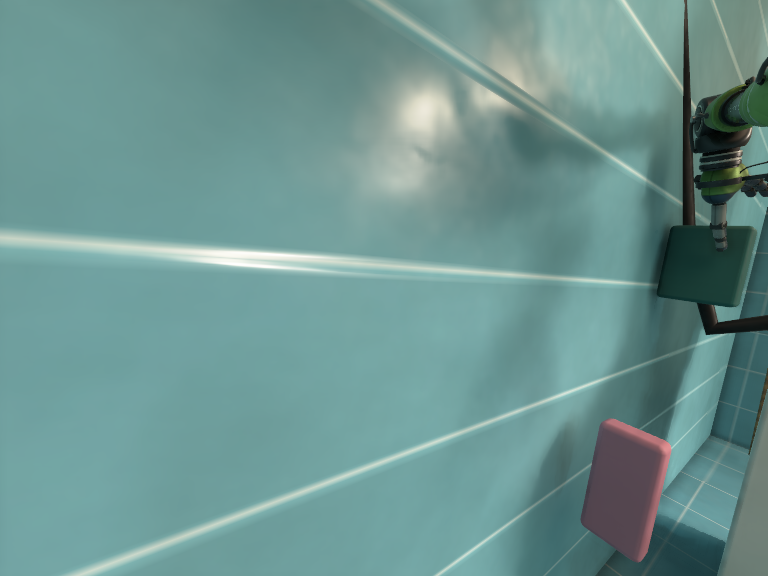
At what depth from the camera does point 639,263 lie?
73.7 centimetres

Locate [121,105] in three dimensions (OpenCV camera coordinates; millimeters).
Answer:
(-154, -107, 188)

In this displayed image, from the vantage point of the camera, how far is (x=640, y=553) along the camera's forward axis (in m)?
0.553

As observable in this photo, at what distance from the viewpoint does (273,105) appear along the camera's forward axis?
0.770 feet

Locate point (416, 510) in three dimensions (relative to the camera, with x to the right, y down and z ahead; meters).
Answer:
(0.042, 0.285, 0.410)

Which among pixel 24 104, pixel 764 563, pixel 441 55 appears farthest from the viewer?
pixel 764 563

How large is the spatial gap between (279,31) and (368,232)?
161mm

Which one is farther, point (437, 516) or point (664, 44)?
point (664, 44)

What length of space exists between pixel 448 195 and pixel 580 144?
0.301 metres

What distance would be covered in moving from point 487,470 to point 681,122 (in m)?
0.890

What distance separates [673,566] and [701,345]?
2.679ft

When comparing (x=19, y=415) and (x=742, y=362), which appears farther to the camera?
(x=742, y=362)

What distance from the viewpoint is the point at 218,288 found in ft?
0.766

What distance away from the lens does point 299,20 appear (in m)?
0.236

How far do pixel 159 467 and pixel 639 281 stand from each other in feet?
3.084

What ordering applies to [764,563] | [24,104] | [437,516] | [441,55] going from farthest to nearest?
[764,563], [437,516], [441,55], [24,104]

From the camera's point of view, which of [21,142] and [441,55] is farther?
[441,55]

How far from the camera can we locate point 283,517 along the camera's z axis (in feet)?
0.975

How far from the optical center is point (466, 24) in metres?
0.327

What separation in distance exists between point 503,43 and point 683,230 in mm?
724

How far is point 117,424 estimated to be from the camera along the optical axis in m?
0.212

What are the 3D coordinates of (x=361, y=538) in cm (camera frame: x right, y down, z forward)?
(-2.5, 28.2, 36.1)

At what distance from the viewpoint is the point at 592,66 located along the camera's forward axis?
0.480 metres
